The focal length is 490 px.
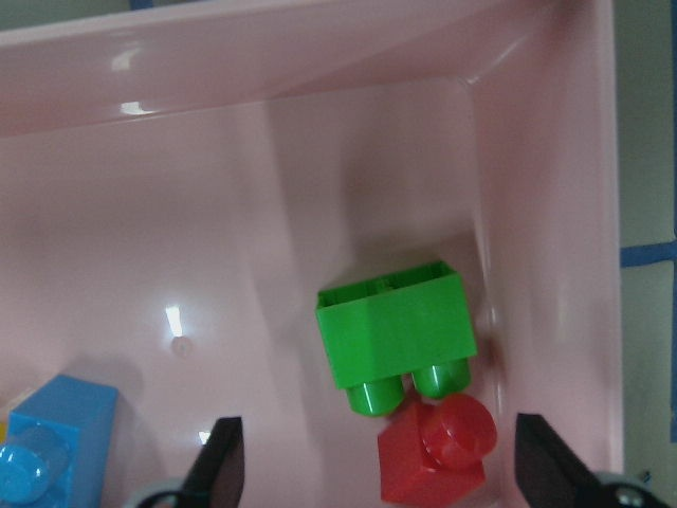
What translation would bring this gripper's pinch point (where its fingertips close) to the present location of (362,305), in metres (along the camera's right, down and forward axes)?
(-0.003, -0.036, 0.049)

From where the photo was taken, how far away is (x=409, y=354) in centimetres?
21.2

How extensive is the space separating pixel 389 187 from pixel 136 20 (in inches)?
5.28

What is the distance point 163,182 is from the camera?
0.23m

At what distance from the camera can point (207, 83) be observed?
0.624 feet

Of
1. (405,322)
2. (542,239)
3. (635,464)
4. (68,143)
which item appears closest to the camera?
(542,239)

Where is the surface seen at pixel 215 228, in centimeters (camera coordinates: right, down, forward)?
(-6.1, -1.3, 23.8)

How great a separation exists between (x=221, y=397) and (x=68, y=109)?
152 millimetres

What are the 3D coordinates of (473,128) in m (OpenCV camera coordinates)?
(0.062, -0.059, 0.230)

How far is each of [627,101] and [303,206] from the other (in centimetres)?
16.1

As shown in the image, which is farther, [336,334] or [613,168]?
[336,334]

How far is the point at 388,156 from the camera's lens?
0.23 meters

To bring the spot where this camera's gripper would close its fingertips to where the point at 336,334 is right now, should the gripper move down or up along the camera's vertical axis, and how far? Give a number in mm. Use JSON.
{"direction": "up", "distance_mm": 23}

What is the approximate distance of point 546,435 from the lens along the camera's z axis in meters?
0.13

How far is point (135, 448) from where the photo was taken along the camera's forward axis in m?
0.26

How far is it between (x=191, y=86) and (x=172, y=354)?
13.2 centimetres

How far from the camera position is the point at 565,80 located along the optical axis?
150 mm

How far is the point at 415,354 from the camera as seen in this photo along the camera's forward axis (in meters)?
0.21

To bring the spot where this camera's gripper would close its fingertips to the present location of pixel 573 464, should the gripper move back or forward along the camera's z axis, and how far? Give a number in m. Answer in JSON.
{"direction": "back", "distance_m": 0.043}

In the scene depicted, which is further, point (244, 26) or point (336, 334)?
point (336, 334)

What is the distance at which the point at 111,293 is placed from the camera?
0.802 feet

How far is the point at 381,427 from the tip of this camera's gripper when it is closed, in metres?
0.10

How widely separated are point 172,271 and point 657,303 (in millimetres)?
243

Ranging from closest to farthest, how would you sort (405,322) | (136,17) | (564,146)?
(136,17) < (564,146) < (405,322)

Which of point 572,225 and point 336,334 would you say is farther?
point 336,334

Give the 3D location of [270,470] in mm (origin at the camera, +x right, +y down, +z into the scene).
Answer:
(-37, 115, 261)

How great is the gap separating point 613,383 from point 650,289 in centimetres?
12.4
